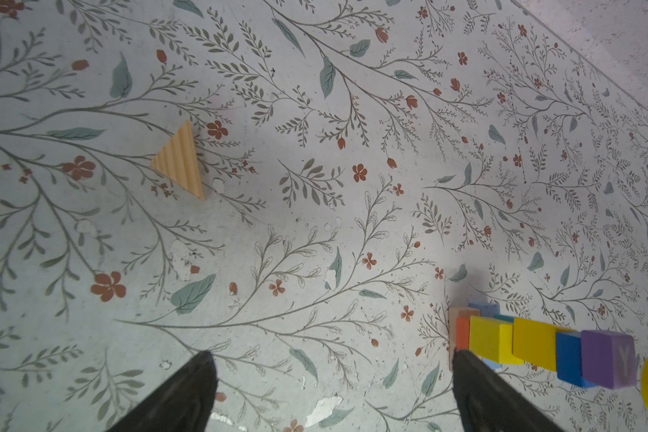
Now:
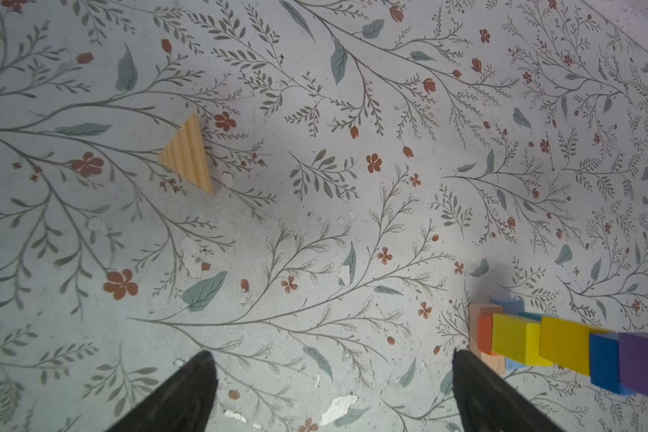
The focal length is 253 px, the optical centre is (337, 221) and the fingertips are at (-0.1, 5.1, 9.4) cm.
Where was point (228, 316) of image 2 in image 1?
[216, 318]
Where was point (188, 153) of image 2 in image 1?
[181, 159]
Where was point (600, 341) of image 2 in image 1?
[565, 339]
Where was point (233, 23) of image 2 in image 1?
[227, 37]
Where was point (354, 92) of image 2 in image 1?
[342, 106]
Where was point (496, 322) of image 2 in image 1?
[473, 324]
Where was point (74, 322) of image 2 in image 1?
[59, 324]
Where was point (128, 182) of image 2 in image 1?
[119, 185]
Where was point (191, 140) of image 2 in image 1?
[184, 147]
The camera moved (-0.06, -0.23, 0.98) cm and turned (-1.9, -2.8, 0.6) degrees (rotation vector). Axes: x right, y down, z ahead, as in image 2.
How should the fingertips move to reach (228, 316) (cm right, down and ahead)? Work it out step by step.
Match in image 1: (216, 318)
Lens distortion: small
Corrected for the turn = (216, 318) rotated by (1.9, 2.8, -0.6) degrees = (233, 308)
Disparity in y = 308 - 316 = -8 px, too small to triangulate
Depth ≈ 18.4 cm
Right of the camera ≈ -7.9 cm
Down from the camera ≈ 6.4 cm
From the fingertips = (right, down, depth) - fingertips = (-7.9, 6.4, 18.4) - (-0.1, 5.1, 9.4) = (-7.8, 1.3, 9.0) cm
Between the fingers? no
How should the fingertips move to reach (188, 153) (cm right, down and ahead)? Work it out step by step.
Match in image 1: (181, 159)
Lens distortion: small
Corrected for the turn = (181, 159) rotated by (1.9, 2.8, -0.6) degrees = (196, 153)
Disparity in x = 196 - 188 = 8 px, too small to triangulate
Depth ≈ 17.2 cm
Right of the camera ≈ -10.1 cm
Down from the camera ≈ -4.4 cm
From the fingertips = (right, down, depth) - fingertips = (-10.1, -4.4, 17.2) - (-0.1, 5.1, 9.4) = (-10.0, -9.5, 7.8) cm
Between the fingers? no
